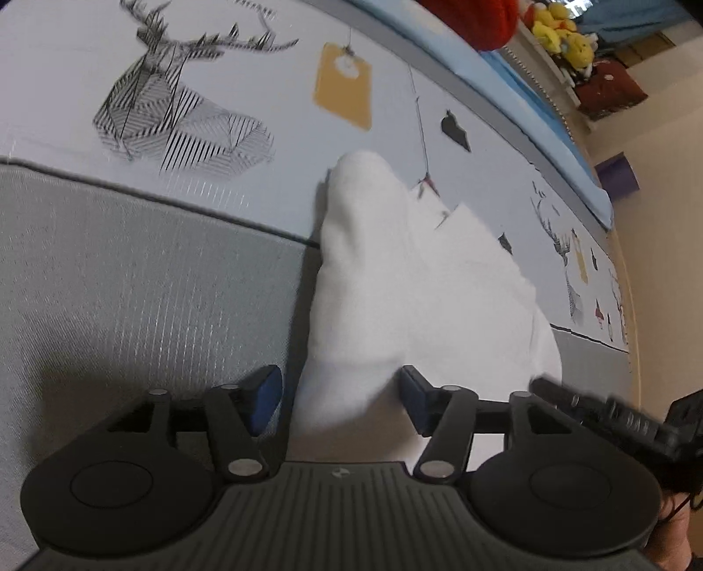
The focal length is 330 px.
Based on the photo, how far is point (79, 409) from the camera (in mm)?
105

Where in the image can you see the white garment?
[421, 281]

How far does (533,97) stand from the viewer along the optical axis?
0.79 m

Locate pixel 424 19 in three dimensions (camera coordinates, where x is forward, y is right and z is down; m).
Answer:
(0.421, 0.146, -0.497)

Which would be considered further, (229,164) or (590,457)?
(229,164)

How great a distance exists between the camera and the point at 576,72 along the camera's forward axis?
0.94 metres

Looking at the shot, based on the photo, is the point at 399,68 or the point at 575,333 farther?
the point at 575,333

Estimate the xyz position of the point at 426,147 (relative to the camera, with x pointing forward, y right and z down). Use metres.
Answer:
(0.309, 0.087, -0.153)

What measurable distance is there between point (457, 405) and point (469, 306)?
0.14m

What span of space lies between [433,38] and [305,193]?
46.0 cm

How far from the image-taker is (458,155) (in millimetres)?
345

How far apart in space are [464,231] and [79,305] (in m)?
0.26

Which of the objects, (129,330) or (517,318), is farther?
(517,318)

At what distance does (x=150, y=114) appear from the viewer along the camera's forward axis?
15.4 cm

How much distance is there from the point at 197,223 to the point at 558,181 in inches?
31.34

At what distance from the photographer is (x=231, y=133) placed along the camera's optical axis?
184 millimetres

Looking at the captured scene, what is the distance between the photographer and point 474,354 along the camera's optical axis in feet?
0.68

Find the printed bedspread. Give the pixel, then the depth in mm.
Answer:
(110, 272), 128 mm

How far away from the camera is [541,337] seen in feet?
0.84
